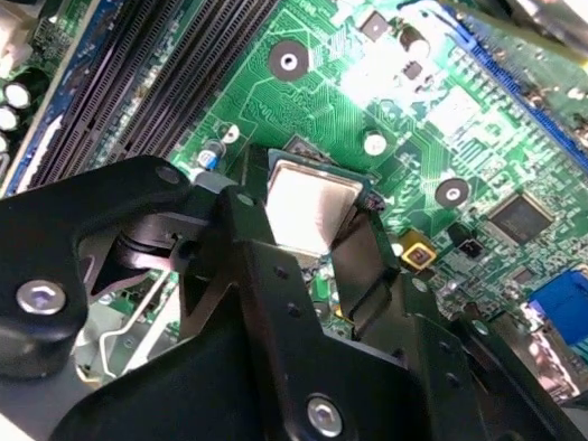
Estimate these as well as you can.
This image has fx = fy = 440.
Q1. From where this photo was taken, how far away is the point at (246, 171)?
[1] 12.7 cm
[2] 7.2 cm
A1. [1] 12.7 cm

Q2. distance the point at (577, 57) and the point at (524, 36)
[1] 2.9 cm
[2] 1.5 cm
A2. [2] 1.5 cm

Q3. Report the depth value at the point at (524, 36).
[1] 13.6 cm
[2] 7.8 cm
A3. [2] 7.8 cm

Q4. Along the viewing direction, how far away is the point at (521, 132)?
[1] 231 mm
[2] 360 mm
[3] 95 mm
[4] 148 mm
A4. [4] 148 mm

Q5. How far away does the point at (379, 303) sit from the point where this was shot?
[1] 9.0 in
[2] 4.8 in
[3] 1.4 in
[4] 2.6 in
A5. [2] 4.8 in

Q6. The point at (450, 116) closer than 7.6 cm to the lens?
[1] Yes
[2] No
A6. [2] No

